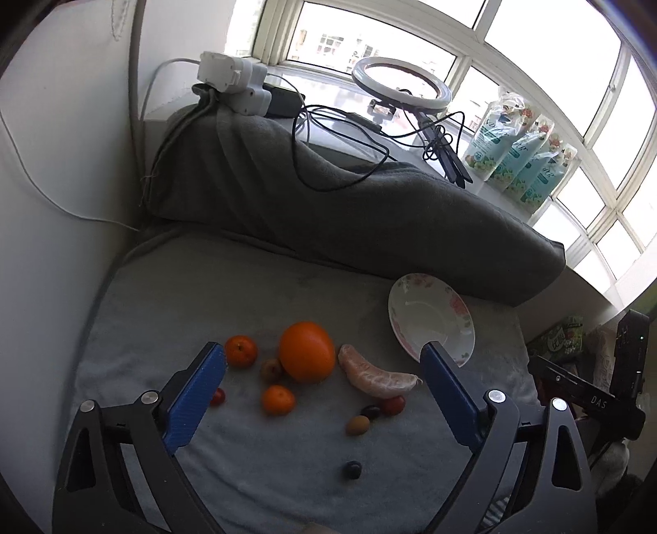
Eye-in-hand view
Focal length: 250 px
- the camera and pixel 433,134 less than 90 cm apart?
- Yes
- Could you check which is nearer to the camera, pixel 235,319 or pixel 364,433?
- Pixel 364,433
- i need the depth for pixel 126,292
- 28.0 cm
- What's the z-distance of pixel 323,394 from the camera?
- 28.9 cm
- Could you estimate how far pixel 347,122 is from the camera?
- 36.8 cm
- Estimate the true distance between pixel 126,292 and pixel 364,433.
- 37.1 cm
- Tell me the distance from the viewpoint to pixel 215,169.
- 29.4 cm
